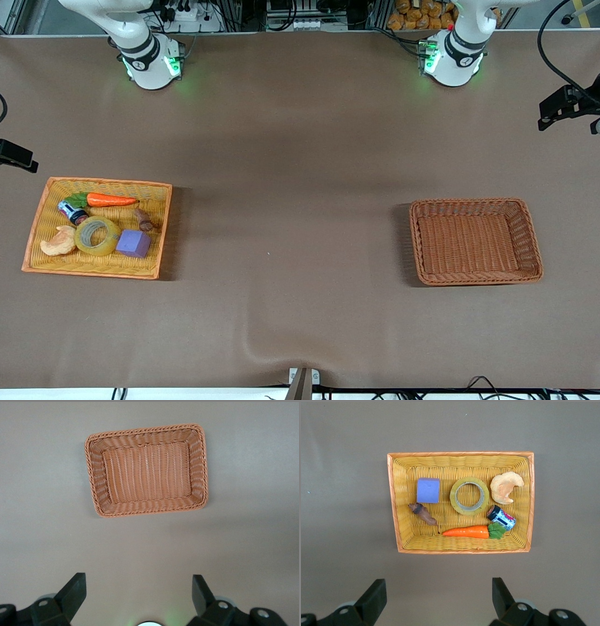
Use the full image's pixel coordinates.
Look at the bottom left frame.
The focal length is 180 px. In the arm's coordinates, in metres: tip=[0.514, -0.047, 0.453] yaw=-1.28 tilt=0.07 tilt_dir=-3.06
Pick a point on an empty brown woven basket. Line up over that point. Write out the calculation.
Empty brown woven basket: at (146, 510)
Where the gripper would land: (150, 513)
Error right in the image: about -0.007 m
Error up in the image: about 0.017 m
Image right, in the arm's axes = (cos(yaw), sin(yaw)) = (cos(-1.28), sin(-1.28)) = (0.287, -0.958)
Image up, in the arm's axes = (-sin(yaw), cos(yaw)) = (0.958, 0.287)
Move = error right * image right + error up * image up = -0.007 * (0.287, -0.958) + 0.017 * (0.958, 0.287) = (0.014, 0.012) m
Target = tip + move = (0.514, -0.047) + (0.014, 0.012) = (0.528, -0.035) m
Distance to move = sqrt(0.014^2 + 0.012^2) = 0.018 m
Already lined up (within 0.02 m)? 0.018 < 0.02, so yes
